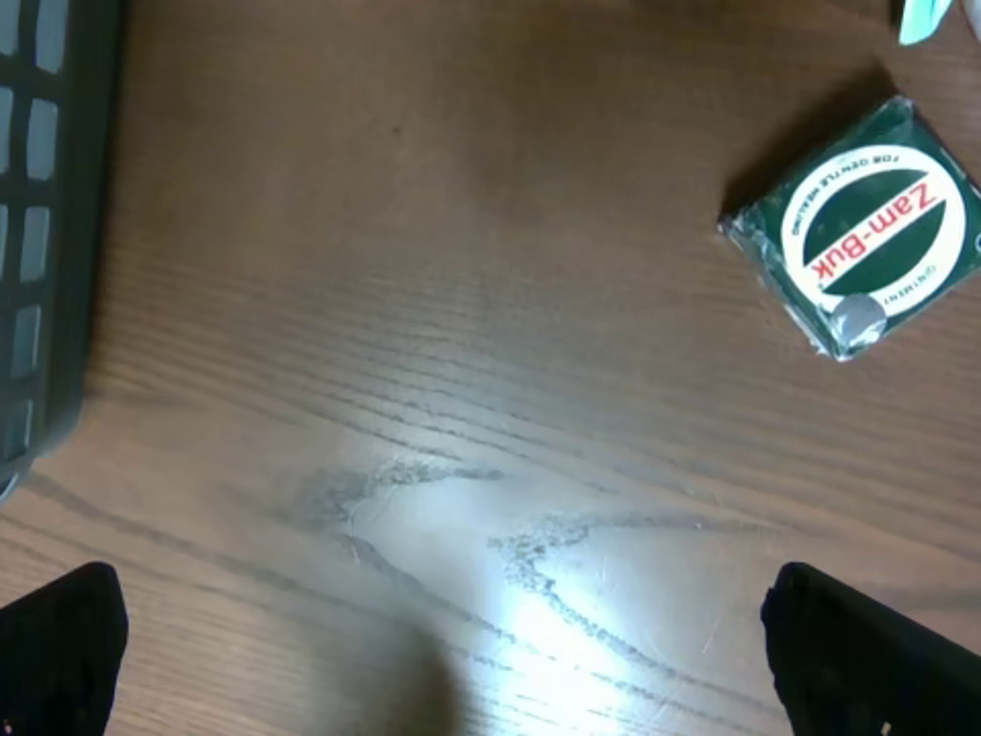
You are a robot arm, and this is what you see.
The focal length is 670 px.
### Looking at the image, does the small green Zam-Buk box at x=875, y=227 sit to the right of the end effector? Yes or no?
Yes

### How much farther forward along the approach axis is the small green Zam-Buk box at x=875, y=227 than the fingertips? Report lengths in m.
0.142 m

